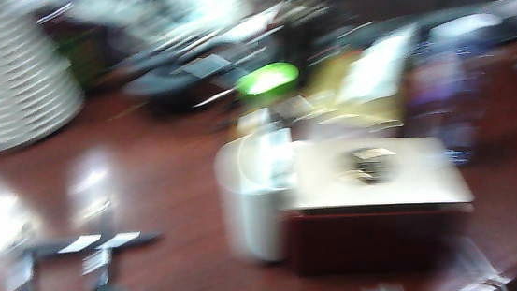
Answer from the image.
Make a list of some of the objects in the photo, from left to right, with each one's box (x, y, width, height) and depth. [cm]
white cup: [215, 135, 79, 126], 36.9 cm
green bottle cap: [236, 63, 63, 42], 54.7 cm
small metallic object: [351, 148, 44, 35], 38.7 cm
clear plastic object: [405, 41, 79, 124], 48.0 cm

